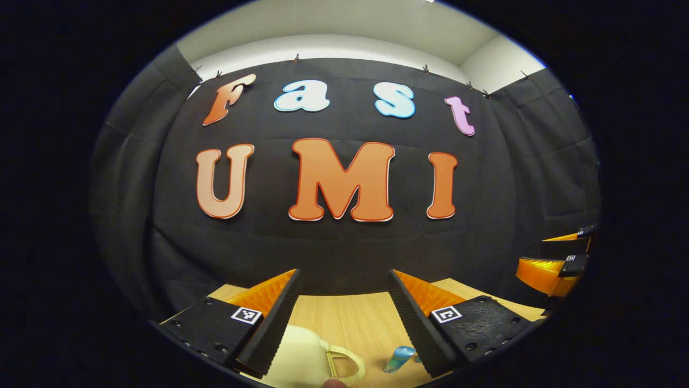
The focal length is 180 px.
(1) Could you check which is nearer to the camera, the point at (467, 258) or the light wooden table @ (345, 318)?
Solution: The light wooden table @ (345, 318).
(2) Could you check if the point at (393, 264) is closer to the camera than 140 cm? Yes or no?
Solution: Yes.
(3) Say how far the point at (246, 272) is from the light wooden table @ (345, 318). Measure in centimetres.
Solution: 46.9 cm.
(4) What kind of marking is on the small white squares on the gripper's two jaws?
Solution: Black-and-white square tag patterns
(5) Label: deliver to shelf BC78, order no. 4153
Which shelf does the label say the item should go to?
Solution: Shelf BC78
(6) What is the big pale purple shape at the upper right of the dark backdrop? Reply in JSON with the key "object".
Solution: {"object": "letter t"}
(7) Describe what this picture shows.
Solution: A fisheye view shows a gripper over a wooden surface with a few items on it, in front of a dark curtain carrying large colourful letters.
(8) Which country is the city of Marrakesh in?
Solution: Marrakesh is in Morocco.
